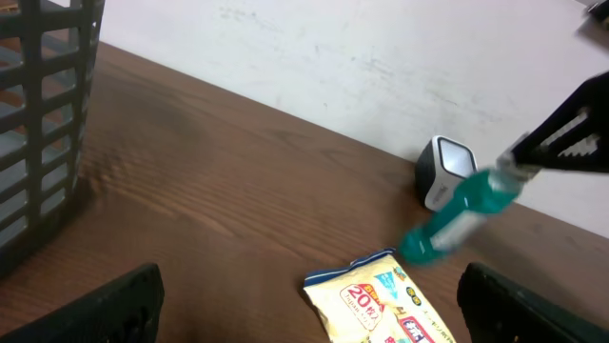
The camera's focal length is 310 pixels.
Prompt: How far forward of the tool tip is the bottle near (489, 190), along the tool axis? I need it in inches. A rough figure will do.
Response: Around 7 in forward.

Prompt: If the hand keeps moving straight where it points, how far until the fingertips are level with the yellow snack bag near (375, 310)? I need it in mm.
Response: 109 mm more.

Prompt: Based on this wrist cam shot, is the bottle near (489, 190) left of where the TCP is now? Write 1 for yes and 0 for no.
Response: 0

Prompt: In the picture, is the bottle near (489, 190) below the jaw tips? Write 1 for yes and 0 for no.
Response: 0.

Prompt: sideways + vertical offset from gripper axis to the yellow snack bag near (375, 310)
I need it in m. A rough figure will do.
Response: Move 0.06 m to the right and 0.14 m down.

